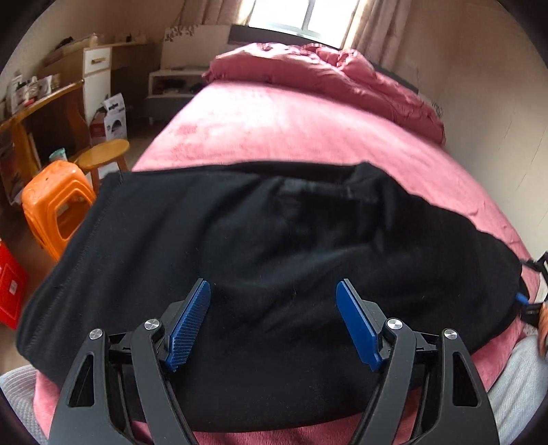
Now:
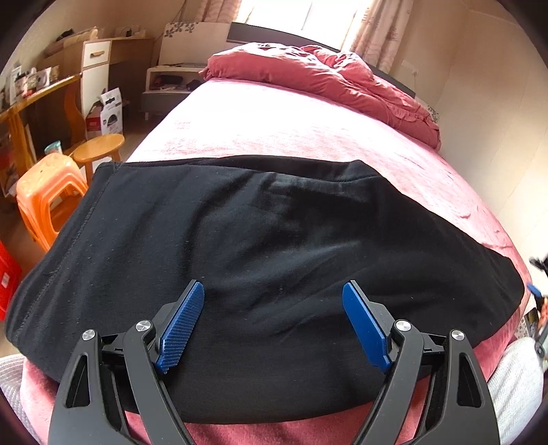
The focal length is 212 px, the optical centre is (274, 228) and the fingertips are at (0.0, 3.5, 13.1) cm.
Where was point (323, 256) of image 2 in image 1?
[335, 260]
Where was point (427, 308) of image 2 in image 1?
[437, 306]
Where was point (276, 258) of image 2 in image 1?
[288, 263]
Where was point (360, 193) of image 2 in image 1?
[369, 195]
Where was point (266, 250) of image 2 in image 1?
[278, 254]
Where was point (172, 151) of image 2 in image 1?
[179, 157]
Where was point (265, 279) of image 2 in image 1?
[277, 284]
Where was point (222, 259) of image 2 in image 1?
[233, 264]
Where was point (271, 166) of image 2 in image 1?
[279, 171]
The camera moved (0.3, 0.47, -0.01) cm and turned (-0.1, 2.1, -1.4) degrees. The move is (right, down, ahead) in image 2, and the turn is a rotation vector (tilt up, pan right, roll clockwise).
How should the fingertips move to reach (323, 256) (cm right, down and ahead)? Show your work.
In image 1: (335, 260)
Lens distortion: small
Without the rotation = (335, 260) rotated by (0.1, -2.1, 1.4) degrees = (326, 261)
Shift in y = 261 - 256 = 5 px, too small to triangulate
Estimated depth ≈ 16.2 cm
Right of the camera = (x - centre x) × depth / focal length = (323 - 274) × 16.2 / 212 = 3.7 cm
Down from the camera = (y - centre y) × depth / focal length = (256 - 228) × 16.2 / 212 = 2.1 cm
From the fingertips = (right, down, depth) - fingertips = (3.7, 2.1, 16.2) - (0.0, 3.5, 13.1) = (3.7, -1.4, 3.1) cm
Would closing now pinch that exact spot? no
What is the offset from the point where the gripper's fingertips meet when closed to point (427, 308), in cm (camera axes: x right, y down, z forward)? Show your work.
In image 1: (437, 306)
Lens distortion: too large to triangulate
Estimated depth ≈ 15.0 cm
Right of the camera ≈ 14.3 cm
Down from the camera ≈ 7.5 cm
From the fingertips = (right, down, depth) - fingertips = (14.3, 7.5, 15.0) - (0.0, 3.5, 13.1) = (14.3, 4.0, 1.9) cm
Would closing now pinch that exact spot? no
